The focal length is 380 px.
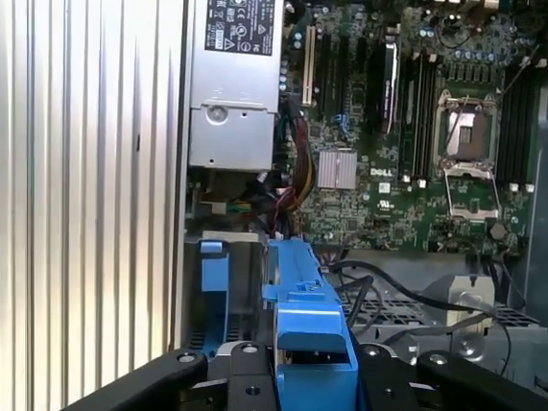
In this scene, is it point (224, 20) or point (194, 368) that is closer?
point (194, 368)

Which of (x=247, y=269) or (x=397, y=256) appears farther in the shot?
(x=397, y=256)

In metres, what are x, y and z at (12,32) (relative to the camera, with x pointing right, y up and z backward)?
(-0.306, 0.203, -0.437)

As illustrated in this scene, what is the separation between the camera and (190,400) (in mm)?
101

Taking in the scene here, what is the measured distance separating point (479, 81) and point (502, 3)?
9.1 cm

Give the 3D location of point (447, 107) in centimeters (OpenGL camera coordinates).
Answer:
(20.6, 11.7, -45.3)

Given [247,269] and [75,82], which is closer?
[247,269]

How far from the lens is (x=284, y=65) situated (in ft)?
1.42

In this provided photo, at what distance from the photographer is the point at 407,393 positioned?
9.2cm

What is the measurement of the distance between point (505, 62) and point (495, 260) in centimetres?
24.4

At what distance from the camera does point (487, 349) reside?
15.37 inches

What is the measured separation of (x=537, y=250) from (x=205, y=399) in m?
0.49

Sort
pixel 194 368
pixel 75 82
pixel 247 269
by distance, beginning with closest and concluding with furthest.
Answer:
pixel 194 368
pixel 247 269
pixel 75 82

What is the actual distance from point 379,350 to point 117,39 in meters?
0.46

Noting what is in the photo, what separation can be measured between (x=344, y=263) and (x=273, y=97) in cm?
23.7

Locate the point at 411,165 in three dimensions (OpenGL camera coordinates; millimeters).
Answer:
(163, 47, -454)

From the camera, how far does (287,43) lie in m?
0.43

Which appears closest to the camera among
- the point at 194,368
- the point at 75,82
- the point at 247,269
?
the point at 194,368

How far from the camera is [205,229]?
314 millimetres

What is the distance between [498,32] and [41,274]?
2.066ft

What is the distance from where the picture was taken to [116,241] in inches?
18.25

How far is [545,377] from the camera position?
37.9 centimetres

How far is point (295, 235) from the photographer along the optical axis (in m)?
0.45
